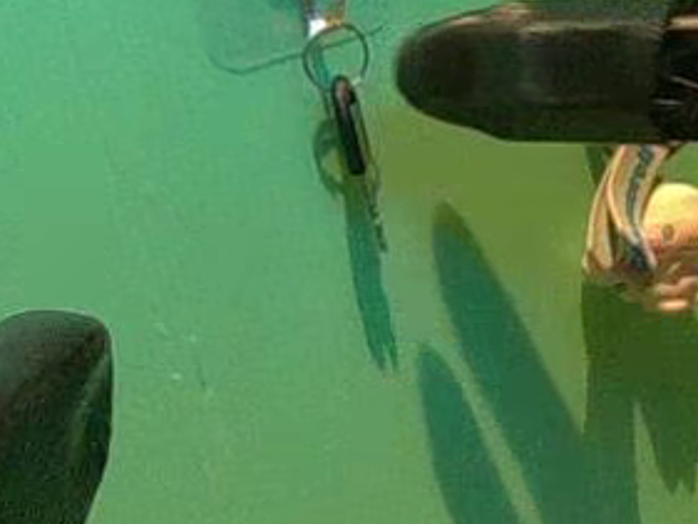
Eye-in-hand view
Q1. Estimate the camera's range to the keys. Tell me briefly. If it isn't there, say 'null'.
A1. About 24.7cm.

